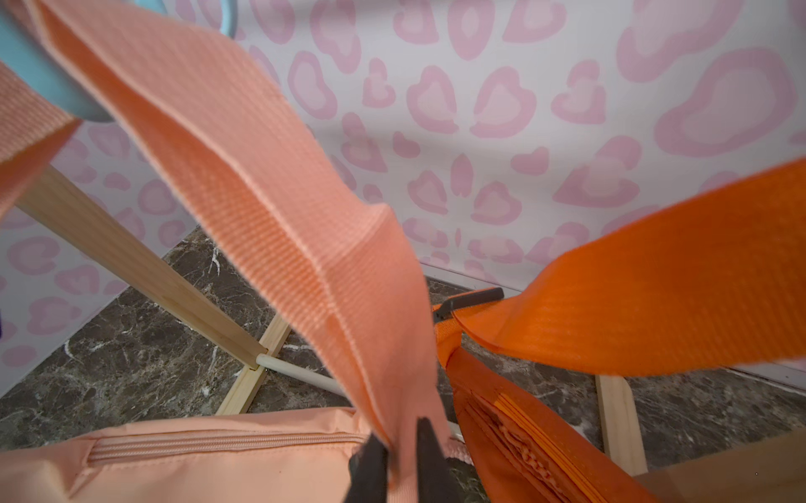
Is the wooden post at [65, 198] sitting left or right of the fingertips?
Answer: left
Along the approach axis only, how far from the fingertips to the wooden post at [65, 198]? Roughly is fine.
Answer: 11 centimeters
